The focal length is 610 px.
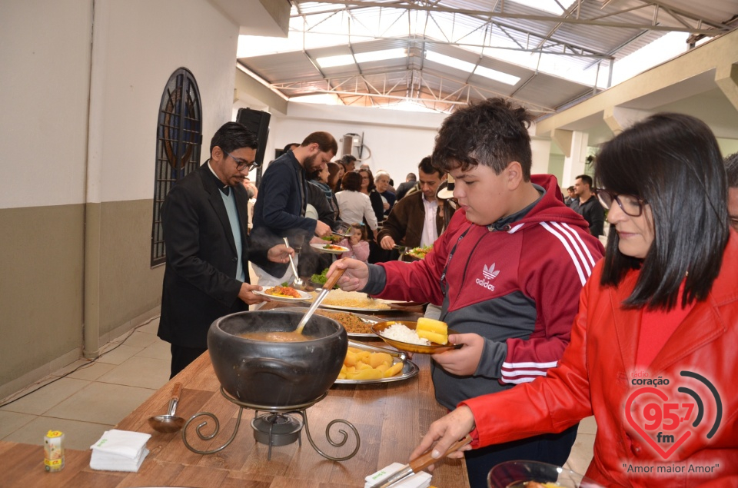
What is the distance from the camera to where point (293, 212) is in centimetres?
411

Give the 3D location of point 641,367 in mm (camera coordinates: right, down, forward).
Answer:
(507, 230, 1140)

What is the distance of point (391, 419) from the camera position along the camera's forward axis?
5.01 feet

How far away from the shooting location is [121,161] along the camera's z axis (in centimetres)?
501

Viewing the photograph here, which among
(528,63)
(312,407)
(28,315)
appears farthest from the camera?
(528,63)

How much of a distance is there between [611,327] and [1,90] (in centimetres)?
346

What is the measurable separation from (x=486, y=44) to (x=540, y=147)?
23.8ft

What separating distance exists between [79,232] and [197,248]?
2079 millimetres

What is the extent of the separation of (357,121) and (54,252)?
14.3 metres

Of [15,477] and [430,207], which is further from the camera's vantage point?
[430,207]

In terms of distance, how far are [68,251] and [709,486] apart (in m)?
4.15

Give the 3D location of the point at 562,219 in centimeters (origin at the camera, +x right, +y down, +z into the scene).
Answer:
(53, -7, 167)

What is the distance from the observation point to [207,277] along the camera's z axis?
8.82ft

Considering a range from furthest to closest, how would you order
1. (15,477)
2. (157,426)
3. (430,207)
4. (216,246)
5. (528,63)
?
(528,63) > (430,207) > (216,246) > (157,426) > (15,477)

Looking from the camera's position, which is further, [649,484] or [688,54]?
[688,54]

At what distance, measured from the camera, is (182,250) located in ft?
8.82

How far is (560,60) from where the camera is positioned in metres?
12.1

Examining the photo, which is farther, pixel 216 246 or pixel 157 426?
pixel 216 246

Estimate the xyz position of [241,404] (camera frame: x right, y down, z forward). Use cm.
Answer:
(-25, 31, 120)

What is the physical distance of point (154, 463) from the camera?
1.20 meters

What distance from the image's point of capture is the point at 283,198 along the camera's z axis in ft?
13.0

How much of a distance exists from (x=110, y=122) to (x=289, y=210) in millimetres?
1749

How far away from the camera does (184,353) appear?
2.90 metres
